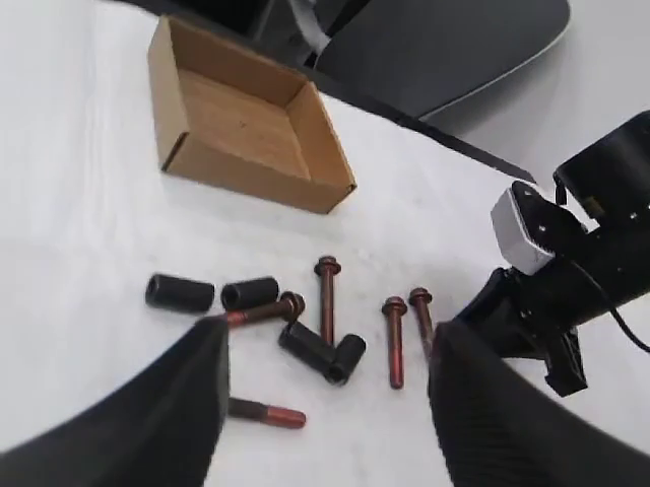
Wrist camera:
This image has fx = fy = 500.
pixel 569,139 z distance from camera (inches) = 36.3
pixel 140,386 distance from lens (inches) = 3.3
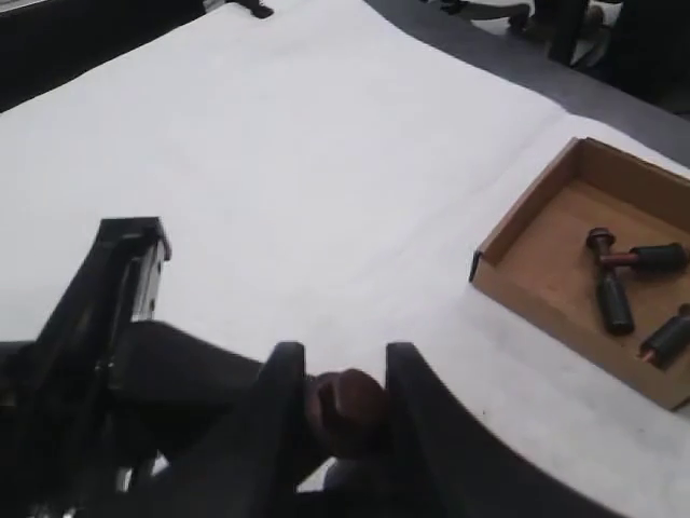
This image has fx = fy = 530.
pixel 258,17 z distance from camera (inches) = 24.8
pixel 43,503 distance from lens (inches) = 4.7
